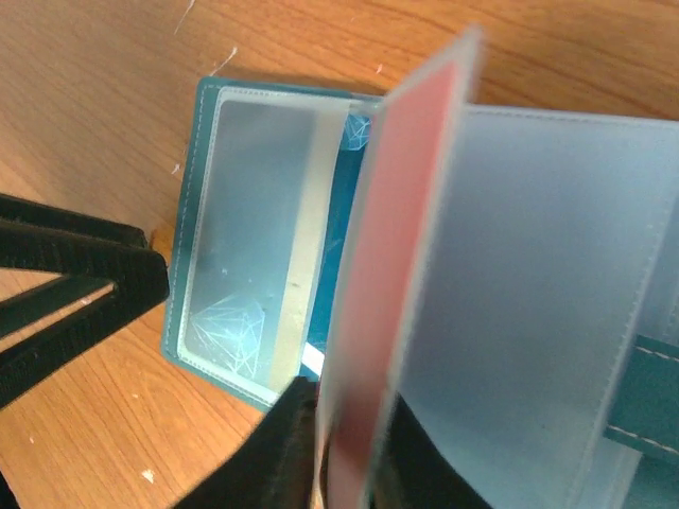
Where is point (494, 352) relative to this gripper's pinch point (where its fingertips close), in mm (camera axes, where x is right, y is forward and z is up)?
(38, 8, 8)

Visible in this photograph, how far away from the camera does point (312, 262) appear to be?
4.63 inches

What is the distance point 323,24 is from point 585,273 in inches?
4.04

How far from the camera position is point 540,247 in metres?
0.10

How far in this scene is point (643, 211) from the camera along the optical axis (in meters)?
0.09

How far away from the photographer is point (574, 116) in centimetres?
9.4

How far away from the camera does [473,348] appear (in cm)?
10.6

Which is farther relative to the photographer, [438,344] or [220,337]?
[220,337]

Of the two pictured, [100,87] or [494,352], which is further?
[100,87]

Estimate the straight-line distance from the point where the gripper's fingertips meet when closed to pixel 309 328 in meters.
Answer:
0.03

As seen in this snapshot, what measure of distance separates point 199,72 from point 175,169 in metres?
0.04

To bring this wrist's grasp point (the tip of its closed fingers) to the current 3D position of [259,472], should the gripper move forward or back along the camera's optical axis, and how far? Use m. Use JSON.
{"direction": "back", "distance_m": 0.041}

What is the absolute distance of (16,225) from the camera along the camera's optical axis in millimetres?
100

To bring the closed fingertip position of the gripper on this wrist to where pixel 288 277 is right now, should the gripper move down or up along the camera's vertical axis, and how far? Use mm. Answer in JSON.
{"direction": "up", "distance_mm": 25}

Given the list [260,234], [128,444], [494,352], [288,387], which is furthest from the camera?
[128,444]

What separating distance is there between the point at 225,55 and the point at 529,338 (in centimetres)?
13.5

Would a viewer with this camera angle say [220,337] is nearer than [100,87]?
Yes

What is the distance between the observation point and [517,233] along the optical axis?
0.10 m

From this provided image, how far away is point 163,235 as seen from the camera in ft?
0.54

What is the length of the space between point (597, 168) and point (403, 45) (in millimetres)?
60

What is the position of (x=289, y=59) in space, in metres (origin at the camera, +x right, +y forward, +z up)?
(-0.016, 0.134, 0.063)

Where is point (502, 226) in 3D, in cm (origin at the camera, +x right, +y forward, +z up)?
(4.1, 10.3, 0.6)

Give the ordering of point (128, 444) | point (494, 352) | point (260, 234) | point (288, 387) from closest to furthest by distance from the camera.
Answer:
point (288, 387)
point (494, 352)
point (260, 234)
point (128, 444)

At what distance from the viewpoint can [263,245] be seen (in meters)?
0.12

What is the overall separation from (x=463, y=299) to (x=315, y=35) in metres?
0.09

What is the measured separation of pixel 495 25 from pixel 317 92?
0.05 m

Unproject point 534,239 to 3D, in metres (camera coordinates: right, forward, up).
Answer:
(0.047, 0.100, 0.003)
